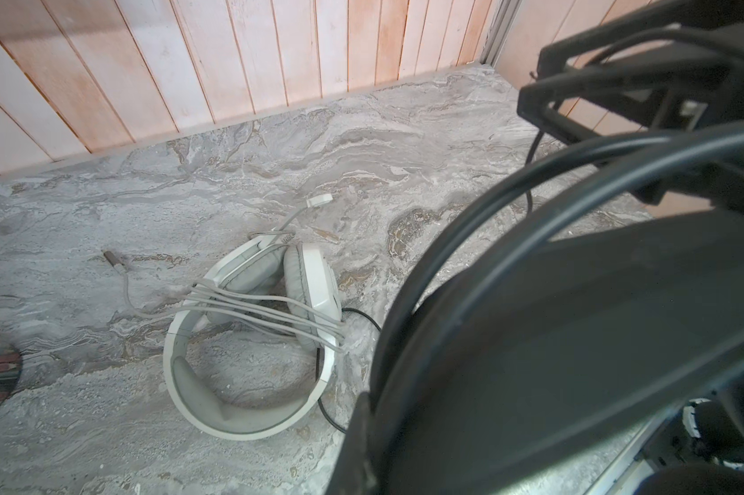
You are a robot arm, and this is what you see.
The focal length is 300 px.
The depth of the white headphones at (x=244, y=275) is 321 mm.
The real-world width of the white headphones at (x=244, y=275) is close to 178 mm.
